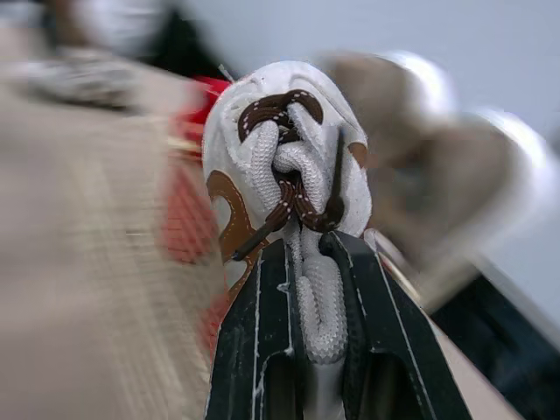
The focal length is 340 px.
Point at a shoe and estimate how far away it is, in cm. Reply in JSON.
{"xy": [284, 148], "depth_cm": 9.8}
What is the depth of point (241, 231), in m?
0.109
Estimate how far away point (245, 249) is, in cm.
10.0
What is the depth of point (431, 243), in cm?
22.4
